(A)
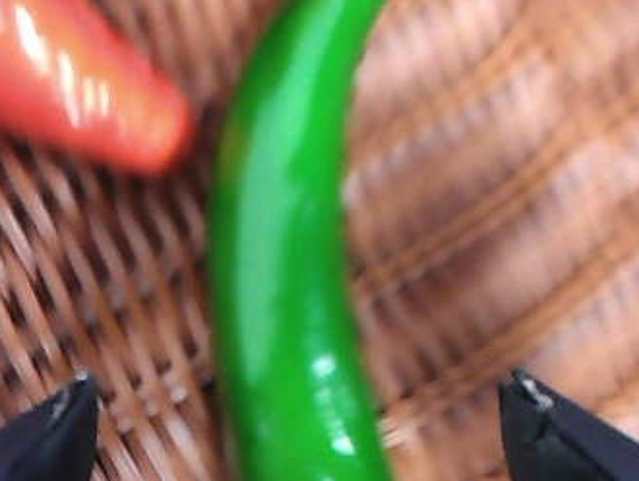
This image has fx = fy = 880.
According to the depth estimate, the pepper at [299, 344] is 6 in from the camera.
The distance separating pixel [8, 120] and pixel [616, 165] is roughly 4 in.
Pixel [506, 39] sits 7 in from the camera.
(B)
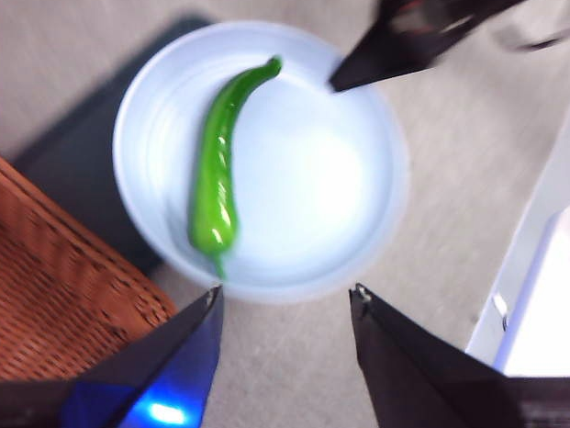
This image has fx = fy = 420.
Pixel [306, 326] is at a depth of 14 in.
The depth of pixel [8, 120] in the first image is 6 in.
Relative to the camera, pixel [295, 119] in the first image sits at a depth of 6 in.
